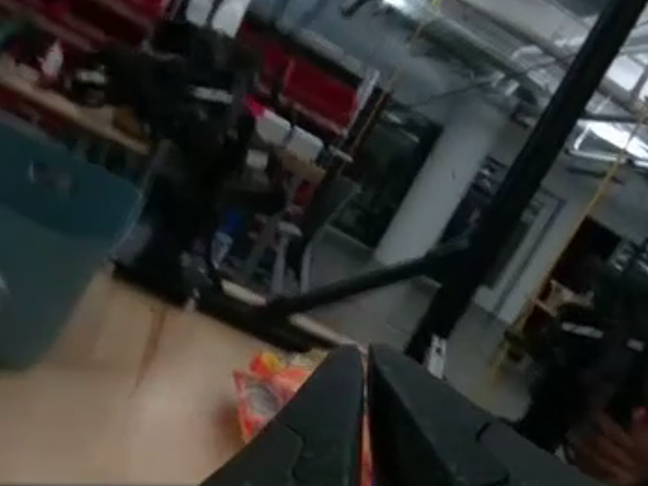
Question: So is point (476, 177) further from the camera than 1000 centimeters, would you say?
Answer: No

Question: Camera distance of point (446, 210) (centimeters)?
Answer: 505 centimeters

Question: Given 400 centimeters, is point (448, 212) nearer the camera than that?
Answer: No

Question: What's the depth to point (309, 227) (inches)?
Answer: 132 inches

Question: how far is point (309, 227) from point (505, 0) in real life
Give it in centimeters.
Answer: 264 centimeters

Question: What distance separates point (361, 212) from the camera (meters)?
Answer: 5.06 meters

